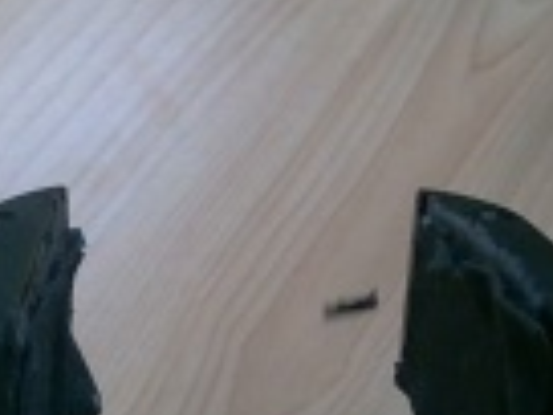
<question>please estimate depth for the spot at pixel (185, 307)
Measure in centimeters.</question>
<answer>19.9 cm</answer>
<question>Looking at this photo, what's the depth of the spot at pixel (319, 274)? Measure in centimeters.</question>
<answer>21.3 cm</answer>
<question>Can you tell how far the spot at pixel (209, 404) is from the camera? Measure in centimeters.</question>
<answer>19.2 cm</answer>
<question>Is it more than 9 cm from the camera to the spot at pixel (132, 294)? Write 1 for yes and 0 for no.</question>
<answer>1</answer>
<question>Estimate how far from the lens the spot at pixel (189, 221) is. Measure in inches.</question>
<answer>8.2 in</answer>
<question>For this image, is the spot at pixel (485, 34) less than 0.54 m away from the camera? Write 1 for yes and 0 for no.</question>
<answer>1</answer>
